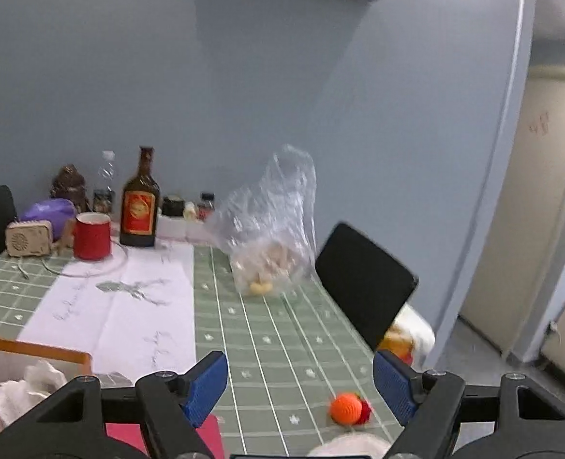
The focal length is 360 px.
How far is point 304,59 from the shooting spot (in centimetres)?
100.0

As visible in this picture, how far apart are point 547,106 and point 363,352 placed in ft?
8.32

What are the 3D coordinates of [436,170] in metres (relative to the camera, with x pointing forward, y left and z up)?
(1.242, -0.565, 0.229)

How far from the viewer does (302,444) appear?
37.7 centimetres

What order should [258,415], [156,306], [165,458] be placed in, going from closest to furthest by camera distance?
[165,458], [258,415], [156,306]

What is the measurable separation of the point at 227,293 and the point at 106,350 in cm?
30.7

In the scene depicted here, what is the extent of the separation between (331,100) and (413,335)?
76.5 cm

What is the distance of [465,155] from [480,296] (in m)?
1.65

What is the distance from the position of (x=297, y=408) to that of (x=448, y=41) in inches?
50.57

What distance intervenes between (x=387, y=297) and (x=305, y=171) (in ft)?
1.50

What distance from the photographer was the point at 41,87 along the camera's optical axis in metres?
0.80

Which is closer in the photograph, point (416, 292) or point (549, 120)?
point (416, 292)

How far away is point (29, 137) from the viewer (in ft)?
2.73

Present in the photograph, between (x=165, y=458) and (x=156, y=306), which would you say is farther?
(x=156, y=306)

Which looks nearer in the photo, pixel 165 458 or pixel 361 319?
pixel 165 458

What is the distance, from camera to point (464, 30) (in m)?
1.09

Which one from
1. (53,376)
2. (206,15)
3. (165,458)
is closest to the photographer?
(165,458)

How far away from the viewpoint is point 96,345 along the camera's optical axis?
0.47m

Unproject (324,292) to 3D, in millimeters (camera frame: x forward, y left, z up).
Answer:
(822, -97, -145)

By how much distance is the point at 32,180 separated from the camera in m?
0.87

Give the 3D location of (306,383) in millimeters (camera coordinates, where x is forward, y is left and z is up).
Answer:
(497, -35, -226)

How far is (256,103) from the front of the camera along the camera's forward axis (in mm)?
1006

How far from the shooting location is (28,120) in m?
0.82
